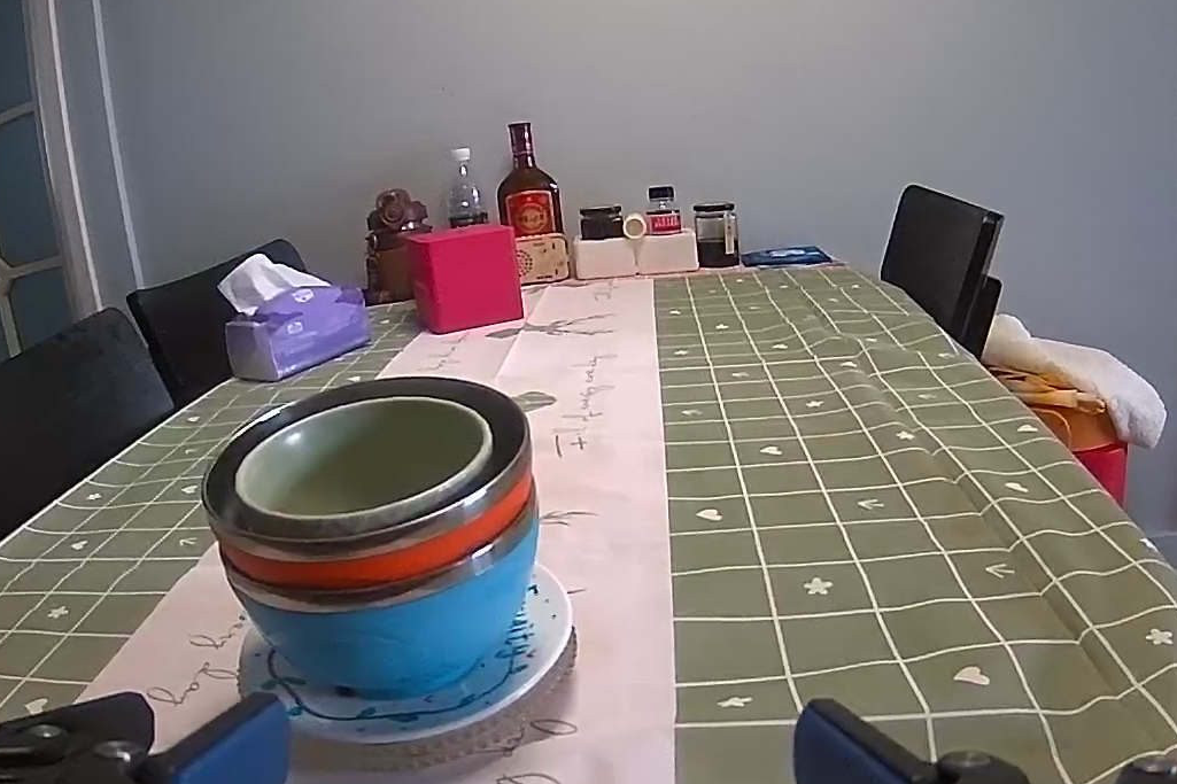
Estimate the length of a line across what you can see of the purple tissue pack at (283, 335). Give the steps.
True span ≈ 17.8 cm
Edge pixels: (229, 358), (364, 303)
Span in the image = √((364 − 229)² + (358 − 303)²) = 146 px
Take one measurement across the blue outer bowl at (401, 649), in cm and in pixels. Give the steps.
True span ≈ 9.8 cm
Edge pixels: (280, 655), (523, 597)
Span in the image = √((523 − 280)² + (655 − 597)²) = 250 px
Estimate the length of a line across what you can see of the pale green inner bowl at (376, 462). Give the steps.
True span ≈ 10.1 cm
Edge pixels: (238, 497), (491, 432)
Span in the image = √((491 − 238)² + (497 − 432)²) = 261 px
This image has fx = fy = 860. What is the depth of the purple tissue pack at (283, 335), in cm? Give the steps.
Distance from the camera = focal length × true span / span in the image = 860 × 17.8 / 146 = 104.8 cm
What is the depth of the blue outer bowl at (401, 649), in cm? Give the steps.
Distance from the camera = focal length × true span / span in the image = 860 × 9.8 / 250 = 33.7 cm
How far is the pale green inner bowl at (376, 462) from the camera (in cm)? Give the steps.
Distance from the camera = focal length × true span / span in the image = 860 × 10.1 / 261 = 33.3 cm
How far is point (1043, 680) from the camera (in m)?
0.292
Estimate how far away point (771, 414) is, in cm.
62.3
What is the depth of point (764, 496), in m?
0.491
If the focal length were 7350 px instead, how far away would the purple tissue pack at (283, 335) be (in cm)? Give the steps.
Distance from the camera = focal length × true span / span in the image = 7350 × 17.8 / 146 = 896.1 cm
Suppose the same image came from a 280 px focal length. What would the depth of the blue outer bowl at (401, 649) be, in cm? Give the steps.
Distance from the camera = focal length × true span / span in the image = 280 × 9.8 / 250 = 11.0 cm
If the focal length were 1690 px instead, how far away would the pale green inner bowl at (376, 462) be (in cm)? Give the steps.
Distance from the camera = focal length × true span / span in the image = 1690 × 10.1 / 261 = 65.4 cm
